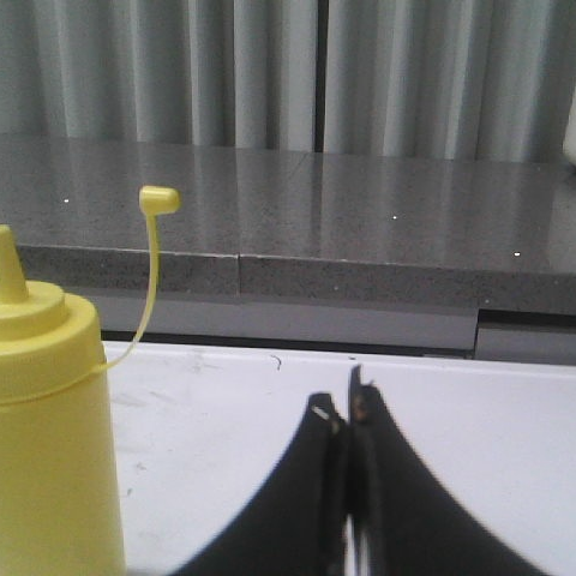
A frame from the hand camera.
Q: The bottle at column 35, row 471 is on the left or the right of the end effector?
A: Left
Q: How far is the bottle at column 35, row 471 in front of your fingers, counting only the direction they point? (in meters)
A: Approx. 0.095m
